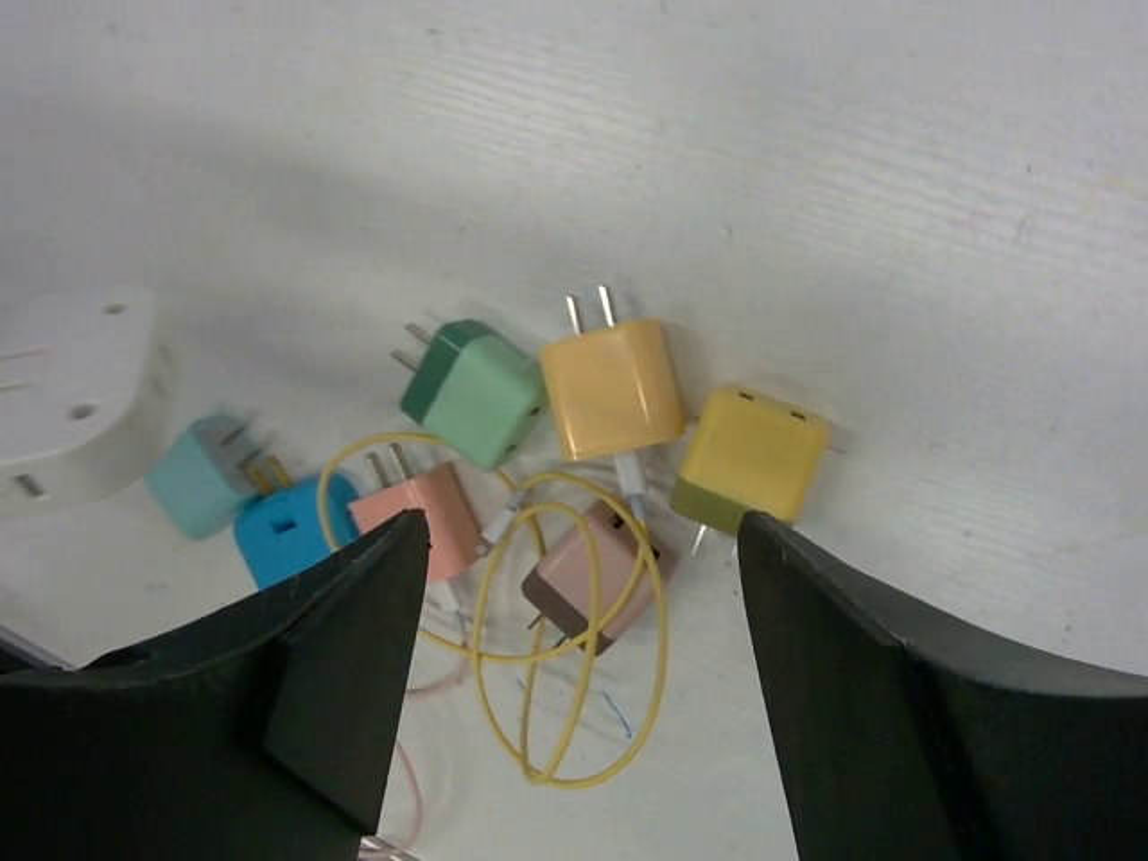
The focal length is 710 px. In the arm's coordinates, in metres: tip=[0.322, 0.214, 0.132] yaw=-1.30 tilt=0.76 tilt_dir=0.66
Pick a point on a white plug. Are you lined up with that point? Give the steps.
White plug: pixel (85, 357)
Going straight down, the gripper lands at: (680, 447)
Gap right in the picture ≈ -0.118 m
Gap up in the picture ≈ 0.035 m
Picture right, in the arm's axes = (cos(yaw), sin(yaw)) = (cos(-1.30), sin(-1.30)) = (0.267, -0.964)
Picture up, in the arm's axes = (-sin(yaw), cos(yaw)) = (0.964, 0.267)
Move = gap right × picture right + gap up × picture up = -0.118 × (0.267, -0.964) + 0.035 × (0.964, 0.267) = (0.002, 0.123) m
Goal = tip + move = (0.322, 0.214) + (0.002, 0.123) = (0.324, 0.337) m
Length of the move = √(0.002² + 0.123²) = 0.123 m
Lined up (within 0.02 m)? 0.123 ≥ 0.02, so no
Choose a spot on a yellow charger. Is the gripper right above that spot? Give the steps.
Yellow charger: pixel (756, 447)
Going straight down, the gripper lands at: (680, 447)
Gap right in the picture ≈ 0.025 m
Gap up in the picture ≈ 0.003 m
Picture right, in the arm's axes = (cos(yaw), sin(yaw)) = (cos(-1.30), sin(-1.30)) = (0.267, -0.964)
Picture up, in the arm's axes = (-sin(yaw), cos(yaw)) = (0.964, 0.267)
Move = gap right × picture right + gap up × picture up = 0.025 × (0.267, -0.964) + 0.003 × (0.964, 0.267) = (0.010, -0.023) m
Goal = tip + move = (0.322, 0.214) + (0.010, -0.023) = (0.332, 0.191) m
Length of the move = √(0.010² + (-0.023)²) = 0.025 m
Lined up (within 0.02 m)? 0.025 ≥ 0.02, so no
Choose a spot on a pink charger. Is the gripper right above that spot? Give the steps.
Pink charger: pixel (433, 492)
Going straight down, the gripper lands at: (680, 447)
Gap right in the picture ≈ -0.099 m
Gap up in the picture ≈ -0.024 m
Picture right, in the arm's axes = (cos(yaw), sin(yaw)) = (cos(-1.30), sin(-1.30)) = (0.267, -0.964)
Picture up, in the arm's axes = (-sin(yaw), cos(yaw)) = (0.964, 0.267)
Move = gap right × picture right + gap up × picture up = -0.099 × (0.267, -0.964) + (-0.024) × (0.964, 0.267) = (-0.050, 0.089) m
Goal = tip + move = (0.322, 0.214) + (-0.050, 0.089) = (0.272, 0.303) m
Length of the move = √((-0.050)² + 0.089²) = 0.102 m
Lined up (within 0.02 m)? 0.102 ≥ 0.02, so no
